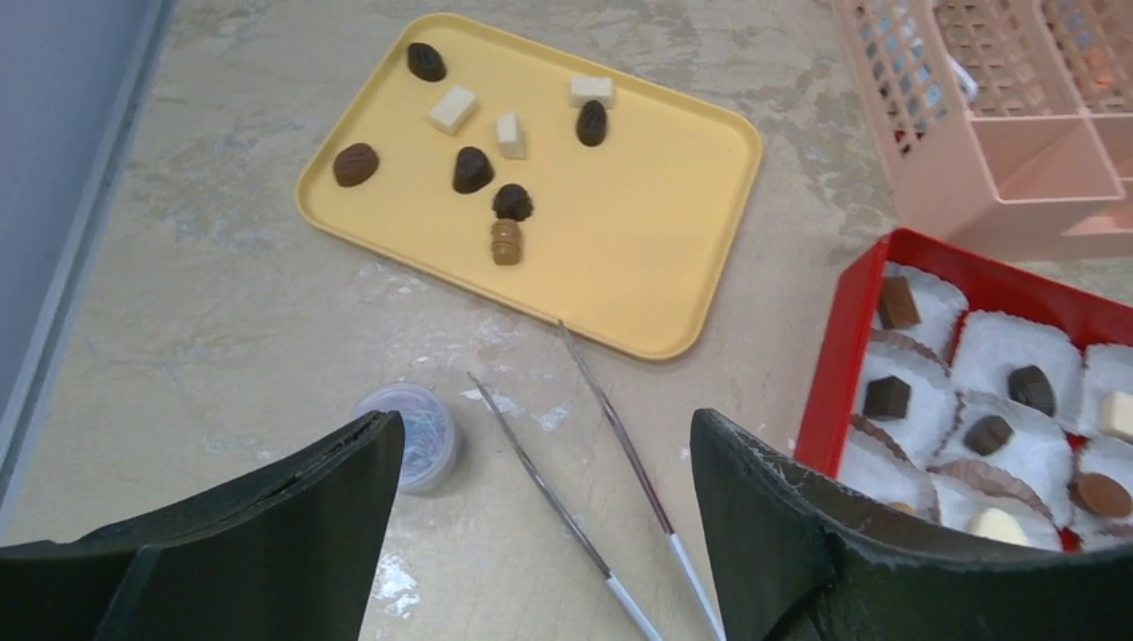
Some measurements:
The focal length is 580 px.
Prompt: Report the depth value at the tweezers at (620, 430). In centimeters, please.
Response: 37.1

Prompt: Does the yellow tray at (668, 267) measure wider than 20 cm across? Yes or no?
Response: Yes.

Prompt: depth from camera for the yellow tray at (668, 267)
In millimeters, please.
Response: 414

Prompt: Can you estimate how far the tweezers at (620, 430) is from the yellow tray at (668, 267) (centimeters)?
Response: 12.3

